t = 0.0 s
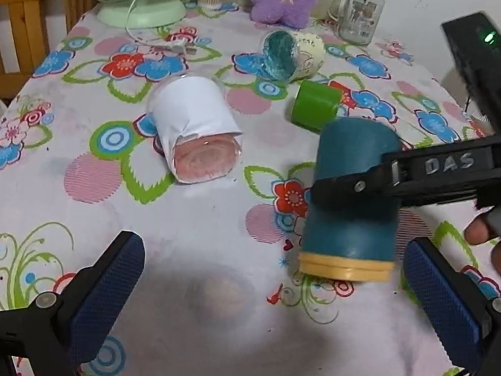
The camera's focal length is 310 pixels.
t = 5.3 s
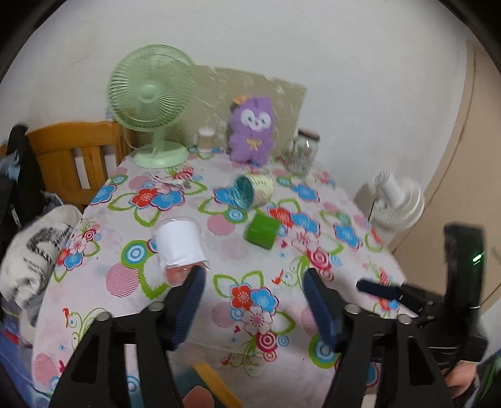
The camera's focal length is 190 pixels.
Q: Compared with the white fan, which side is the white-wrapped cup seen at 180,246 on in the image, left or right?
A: left
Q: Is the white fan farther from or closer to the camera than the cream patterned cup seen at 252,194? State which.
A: farther
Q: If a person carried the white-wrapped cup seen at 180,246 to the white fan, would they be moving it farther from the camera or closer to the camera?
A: farther
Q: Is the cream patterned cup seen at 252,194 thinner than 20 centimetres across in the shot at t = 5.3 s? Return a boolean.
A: true
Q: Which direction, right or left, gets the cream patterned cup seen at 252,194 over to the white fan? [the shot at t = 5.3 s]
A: right
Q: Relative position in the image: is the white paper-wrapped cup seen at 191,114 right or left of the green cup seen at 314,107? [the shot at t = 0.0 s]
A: left
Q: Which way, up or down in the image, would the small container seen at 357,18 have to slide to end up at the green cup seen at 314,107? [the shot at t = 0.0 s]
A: down
